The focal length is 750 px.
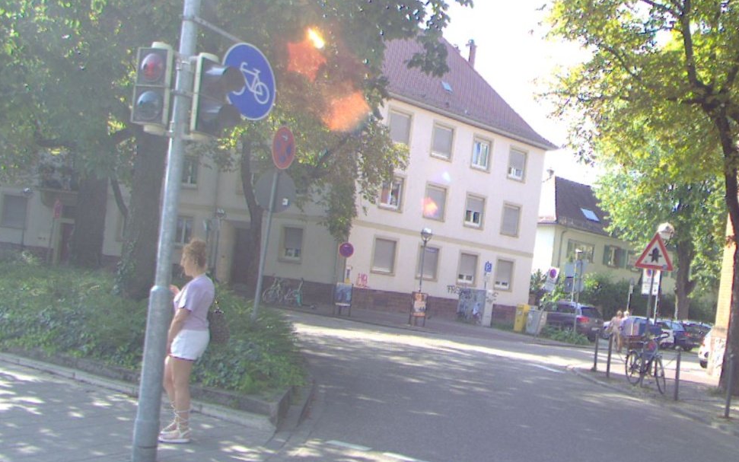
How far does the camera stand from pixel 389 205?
37.6m

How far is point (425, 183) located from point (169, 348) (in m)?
32.3

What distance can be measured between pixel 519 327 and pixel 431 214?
8.51 metres

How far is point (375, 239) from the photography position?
121ft

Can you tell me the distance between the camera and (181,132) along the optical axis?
6.23 meters

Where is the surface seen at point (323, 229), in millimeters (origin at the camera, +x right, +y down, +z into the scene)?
(-2090, -33, 37308)

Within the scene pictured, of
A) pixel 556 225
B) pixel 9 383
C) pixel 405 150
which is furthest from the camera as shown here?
pixel 556 225

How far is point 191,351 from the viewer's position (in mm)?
6728

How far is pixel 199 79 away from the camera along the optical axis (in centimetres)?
611

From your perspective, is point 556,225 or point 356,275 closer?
point 356,275

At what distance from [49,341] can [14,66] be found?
486cm

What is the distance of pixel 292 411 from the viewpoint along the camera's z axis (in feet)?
27.4

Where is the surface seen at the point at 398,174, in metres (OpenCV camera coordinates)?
(1.50, -2.63, 37.64)

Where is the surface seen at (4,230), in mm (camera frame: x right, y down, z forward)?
(-18844, 185, 44289)

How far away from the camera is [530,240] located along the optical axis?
4276 centimetres

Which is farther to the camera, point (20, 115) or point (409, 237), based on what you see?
point (409, 237)

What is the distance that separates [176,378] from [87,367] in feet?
9.79

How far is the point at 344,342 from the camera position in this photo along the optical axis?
1837 cm

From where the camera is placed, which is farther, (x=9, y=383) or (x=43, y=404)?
(x=9, y=383)

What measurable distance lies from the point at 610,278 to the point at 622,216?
26.7 ft

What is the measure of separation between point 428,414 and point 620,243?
47.4m

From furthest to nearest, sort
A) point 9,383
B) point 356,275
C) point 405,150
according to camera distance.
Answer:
point 356,275 > point 405,150 > point 9,383

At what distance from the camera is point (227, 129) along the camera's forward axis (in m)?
6.24
